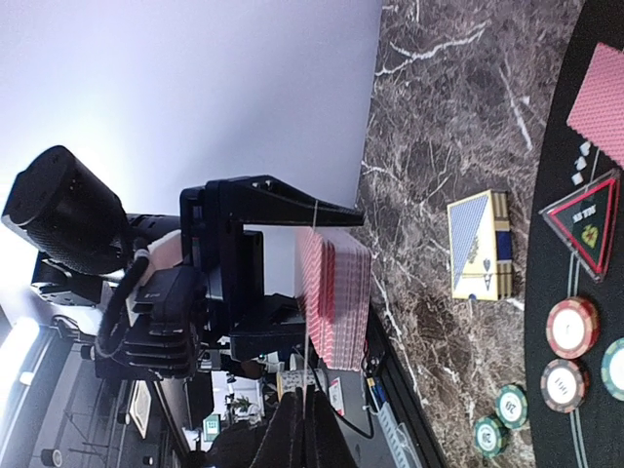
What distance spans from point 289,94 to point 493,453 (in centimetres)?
58.8

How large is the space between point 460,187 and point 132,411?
5309mm

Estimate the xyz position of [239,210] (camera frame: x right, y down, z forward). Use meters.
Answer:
(-0.034, -0.013, 0.176)

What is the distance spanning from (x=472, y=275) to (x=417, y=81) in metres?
0.259

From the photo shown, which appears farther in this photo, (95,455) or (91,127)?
(95,455)

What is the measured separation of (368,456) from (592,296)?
502mm

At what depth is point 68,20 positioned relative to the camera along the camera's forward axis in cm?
41.6

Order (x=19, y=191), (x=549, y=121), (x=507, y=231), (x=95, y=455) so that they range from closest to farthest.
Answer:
(x=19, y=191) < (x=549, y=121) < (x=507, y=231) < (x=95, y=455)

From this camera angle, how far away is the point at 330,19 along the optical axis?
19.59 inches

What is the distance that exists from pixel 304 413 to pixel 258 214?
11.5 cm

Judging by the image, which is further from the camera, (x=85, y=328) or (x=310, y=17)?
(x=310, y=17)

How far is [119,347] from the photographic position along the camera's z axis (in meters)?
0.121

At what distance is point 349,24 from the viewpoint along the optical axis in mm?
504

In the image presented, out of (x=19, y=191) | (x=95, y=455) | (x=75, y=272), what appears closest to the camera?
(x=19, y=191)

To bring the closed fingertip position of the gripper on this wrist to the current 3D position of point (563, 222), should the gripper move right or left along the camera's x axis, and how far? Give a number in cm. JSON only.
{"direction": "right", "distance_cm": 17.4}

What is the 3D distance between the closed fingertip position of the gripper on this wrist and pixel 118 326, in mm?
80

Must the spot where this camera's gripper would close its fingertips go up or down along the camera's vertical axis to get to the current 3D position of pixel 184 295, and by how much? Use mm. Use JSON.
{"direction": "up", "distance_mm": 28}

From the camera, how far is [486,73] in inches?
10.02

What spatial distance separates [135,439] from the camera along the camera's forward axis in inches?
154.09

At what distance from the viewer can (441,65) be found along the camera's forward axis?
0.325 meters

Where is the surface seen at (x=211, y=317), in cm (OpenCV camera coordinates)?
(-5.8, 5.2, 20.0)

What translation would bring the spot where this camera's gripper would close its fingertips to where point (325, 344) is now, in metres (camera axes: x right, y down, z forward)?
(0.011, 0.002, 0.065)

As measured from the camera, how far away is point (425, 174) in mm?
378

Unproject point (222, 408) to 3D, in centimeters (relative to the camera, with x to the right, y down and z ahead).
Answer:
(-89.6, 193.7, 332.1)

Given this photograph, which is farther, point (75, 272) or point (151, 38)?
point (151, 38)

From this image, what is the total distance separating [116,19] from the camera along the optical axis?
0.438 metres

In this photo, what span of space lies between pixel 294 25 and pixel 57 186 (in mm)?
498
